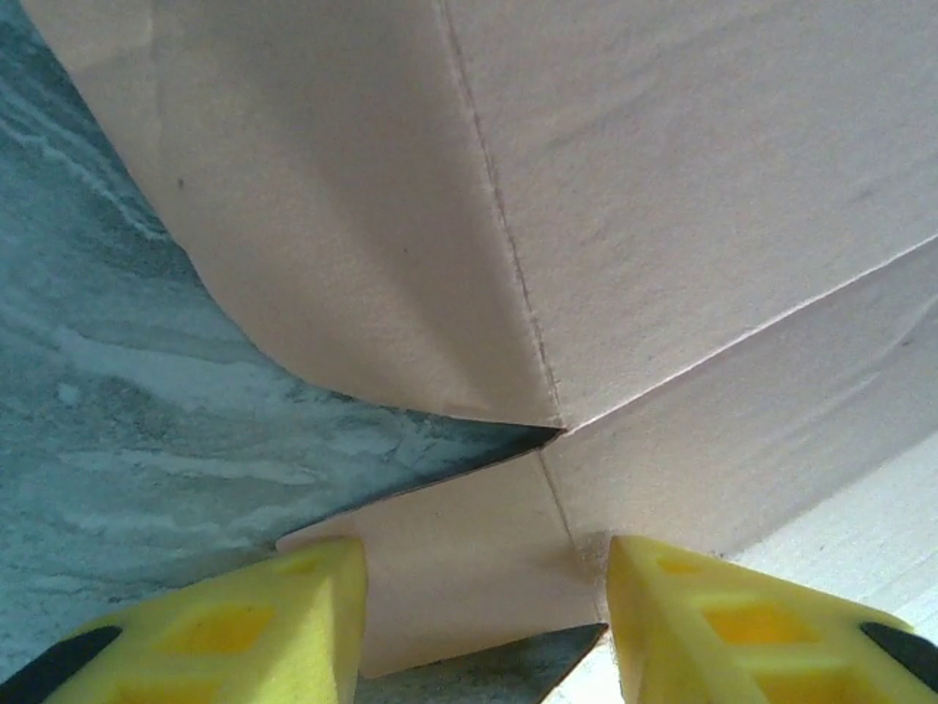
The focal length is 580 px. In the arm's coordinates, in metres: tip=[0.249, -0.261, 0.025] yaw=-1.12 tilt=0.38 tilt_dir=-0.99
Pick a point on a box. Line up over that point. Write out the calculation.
Box: pixel (636, 226)
Going straight down, the gripper lands at: (474, 551)
Error right in the image ≈ 0.026 m
Error up in the image ≈ 0.053 m
Image right, in the arm's axes = (cos(yaw), sin(yaw)) = (cos(-1.12), sin(-1.12)) = (0.436, -0.900)
Image up, in the arm's axes = (-sin(yaw), cos(yaw)) = (0.900, 0.436)
Move = error right × image right + error up × image up = 0.026 × (0.436, -0.900) + 0.053 × (0.900, 0.436) = (0.059, 0.000) m
Goal = tip + move = (0.249, -0.261) + (0.059, 0.000) = (0.308, -0.261) m
Length of the move = √(0.059² + 0.000²) = 0.059 m
Already lined up (within 0.02 m)? 0.059 ≥ 0.02, so no
